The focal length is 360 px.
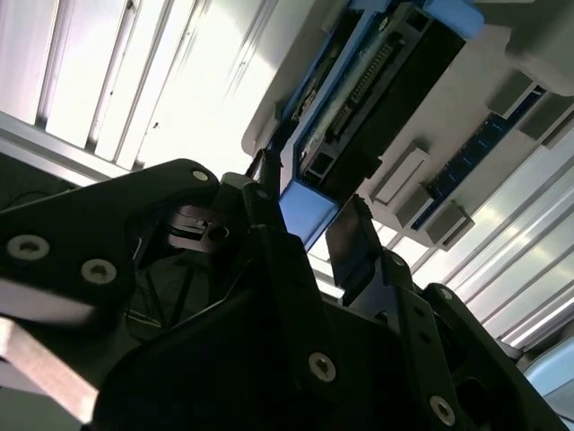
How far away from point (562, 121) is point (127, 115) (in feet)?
1.062

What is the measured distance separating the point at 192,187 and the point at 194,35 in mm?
195

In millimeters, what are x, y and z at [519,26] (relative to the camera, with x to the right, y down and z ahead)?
(86, -69, 129)

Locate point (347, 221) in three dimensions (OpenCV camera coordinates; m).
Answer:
(0.025, 0.003, 0.144)

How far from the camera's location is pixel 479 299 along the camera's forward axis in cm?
38.1

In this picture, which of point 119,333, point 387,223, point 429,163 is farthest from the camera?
point 387,223

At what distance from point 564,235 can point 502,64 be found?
7.54 inches

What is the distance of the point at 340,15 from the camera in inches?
9.26

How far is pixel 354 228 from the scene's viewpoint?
5.40 inches

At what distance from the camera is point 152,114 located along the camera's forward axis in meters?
0.279

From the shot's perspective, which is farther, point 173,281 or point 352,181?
point 173,281

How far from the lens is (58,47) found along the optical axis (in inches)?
9.91

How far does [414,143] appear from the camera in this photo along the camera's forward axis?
280 mm

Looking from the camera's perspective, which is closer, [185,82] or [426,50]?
[426,50]

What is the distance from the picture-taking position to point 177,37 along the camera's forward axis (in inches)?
9.81

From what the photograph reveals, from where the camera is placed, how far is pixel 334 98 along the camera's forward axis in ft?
0.450

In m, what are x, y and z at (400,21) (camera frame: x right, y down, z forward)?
(0.035, -0.059, 0.109)

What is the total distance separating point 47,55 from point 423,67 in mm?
266

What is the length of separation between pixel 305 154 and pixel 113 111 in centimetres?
20.7

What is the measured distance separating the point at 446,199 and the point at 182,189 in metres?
0.237

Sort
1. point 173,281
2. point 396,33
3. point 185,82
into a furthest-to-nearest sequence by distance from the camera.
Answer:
point 173,281, point 185,82, point 396,33

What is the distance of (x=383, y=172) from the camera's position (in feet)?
0.962

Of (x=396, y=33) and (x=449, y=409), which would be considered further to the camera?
(x=396, y=33)
